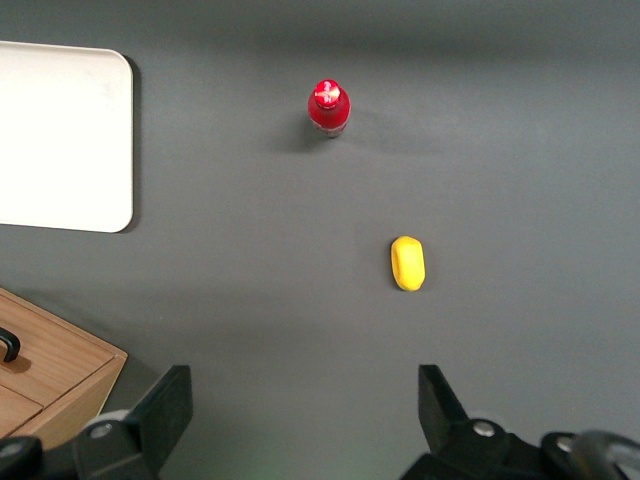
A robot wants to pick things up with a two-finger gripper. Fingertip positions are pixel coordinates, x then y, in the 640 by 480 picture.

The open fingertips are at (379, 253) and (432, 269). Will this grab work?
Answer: Yes

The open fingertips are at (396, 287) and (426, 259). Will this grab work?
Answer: Yes

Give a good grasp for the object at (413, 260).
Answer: [[384, 265], [426, 258]]

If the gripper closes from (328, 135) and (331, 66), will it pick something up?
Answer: Yes

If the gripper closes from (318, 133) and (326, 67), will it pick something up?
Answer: Yes

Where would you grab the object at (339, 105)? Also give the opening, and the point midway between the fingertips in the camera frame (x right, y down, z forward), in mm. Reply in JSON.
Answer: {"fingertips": [[300, 106], [354, 105]], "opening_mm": 59, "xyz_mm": [3, -148, 423]}

